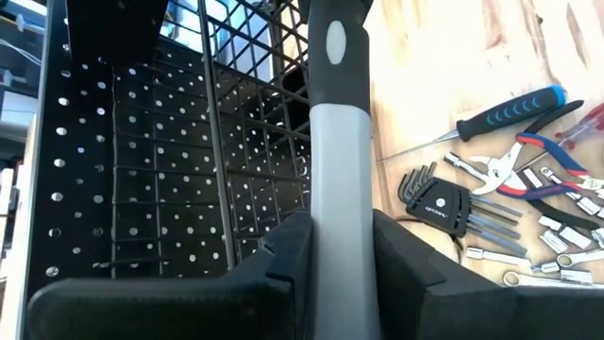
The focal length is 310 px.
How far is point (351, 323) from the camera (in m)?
0.084
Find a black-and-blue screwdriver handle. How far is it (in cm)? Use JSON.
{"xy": [544, 99], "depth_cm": 36.5}
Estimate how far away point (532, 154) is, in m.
0.389
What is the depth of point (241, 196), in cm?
33.2
